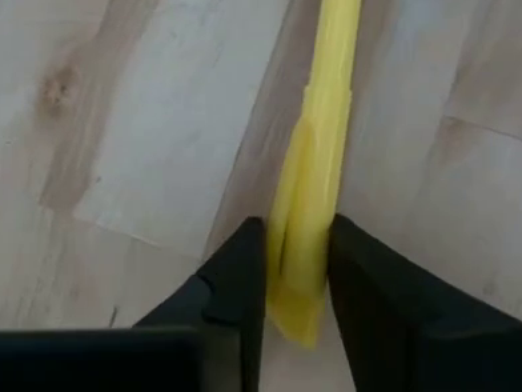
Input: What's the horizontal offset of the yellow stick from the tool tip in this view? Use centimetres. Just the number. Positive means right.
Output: 0.3
